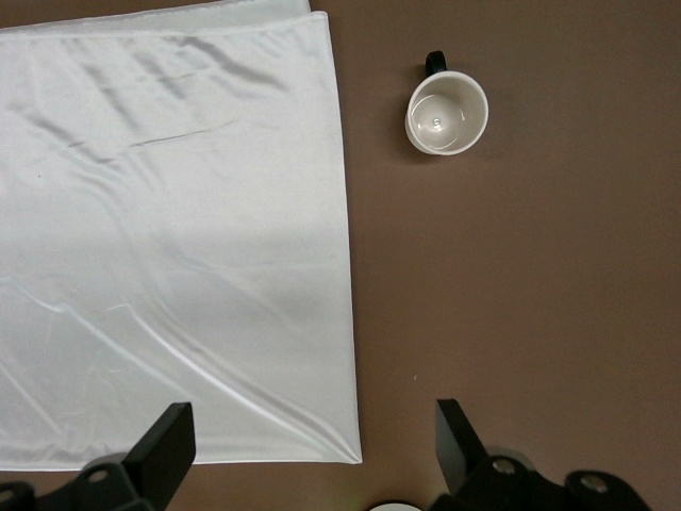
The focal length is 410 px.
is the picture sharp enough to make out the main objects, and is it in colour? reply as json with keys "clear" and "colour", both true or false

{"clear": true, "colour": true}

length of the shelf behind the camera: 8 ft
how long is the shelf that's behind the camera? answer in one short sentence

the shelf is 8 ft long.

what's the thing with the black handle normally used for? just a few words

drinking hot drinks

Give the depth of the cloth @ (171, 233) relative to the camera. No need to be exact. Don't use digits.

Sixty-two centimetres

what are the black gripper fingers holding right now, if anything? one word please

nothing

